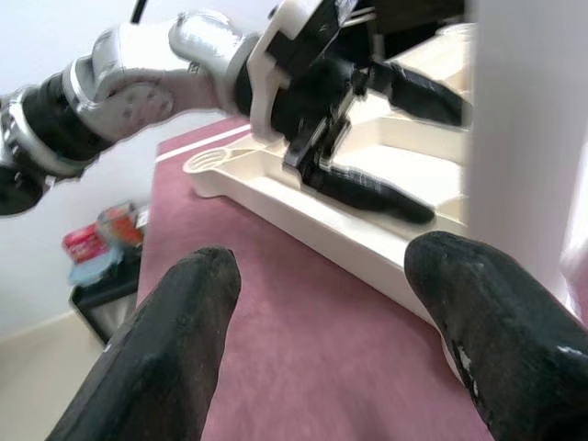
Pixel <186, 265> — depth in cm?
8.3 cm
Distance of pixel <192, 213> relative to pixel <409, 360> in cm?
29.9 cm
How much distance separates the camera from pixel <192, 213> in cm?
43.0 cm
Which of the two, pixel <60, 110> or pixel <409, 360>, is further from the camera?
pixel <60, 110>
